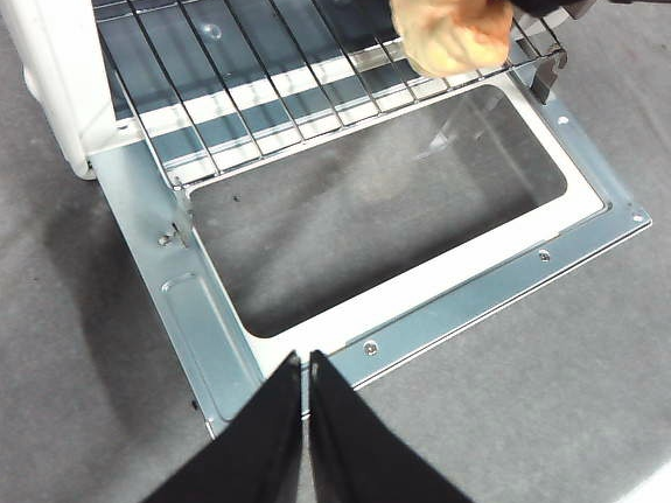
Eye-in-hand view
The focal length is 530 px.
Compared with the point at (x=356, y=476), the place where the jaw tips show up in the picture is higher.
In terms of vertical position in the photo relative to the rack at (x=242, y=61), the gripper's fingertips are further down.
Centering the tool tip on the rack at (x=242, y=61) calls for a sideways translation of 1.6in to the left.
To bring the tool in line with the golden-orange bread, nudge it right.
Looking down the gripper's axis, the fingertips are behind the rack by 9.4in.
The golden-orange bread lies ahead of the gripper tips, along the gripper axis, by 5.7in.
